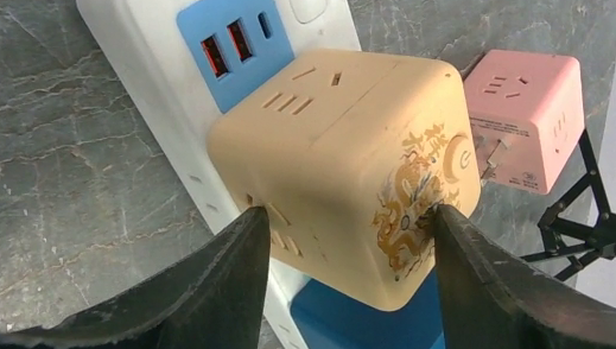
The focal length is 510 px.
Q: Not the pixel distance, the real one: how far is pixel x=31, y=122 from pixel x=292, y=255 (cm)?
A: ~8.4 cm
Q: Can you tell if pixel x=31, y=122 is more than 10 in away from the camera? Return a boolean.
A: false
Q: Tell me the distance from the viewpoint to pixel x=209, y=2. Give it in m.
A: ~0.146 m
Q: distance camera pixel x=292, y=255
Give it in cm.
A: ~16.3 cm
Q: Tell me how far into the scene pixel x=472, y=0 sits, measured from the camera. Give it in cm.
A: ~29.4 cm
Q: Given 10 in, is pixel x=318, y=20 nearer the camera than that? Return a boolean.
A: true
